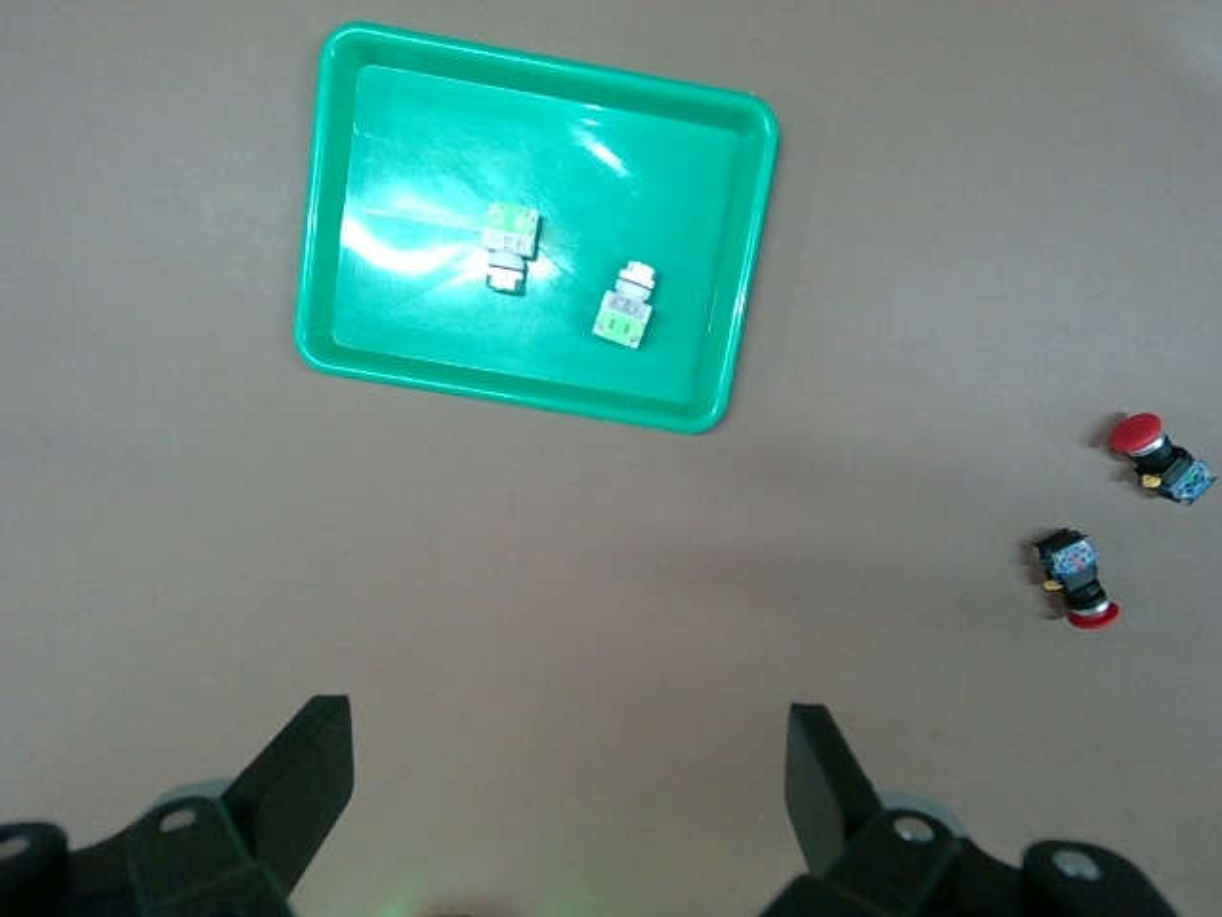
### Measure the width of the green tray seen at (382, 342) from the image. No need to be exact. Reply in plain English.
The span of the green tray seen at (382, 342) from edge to edge is 0.34 m.

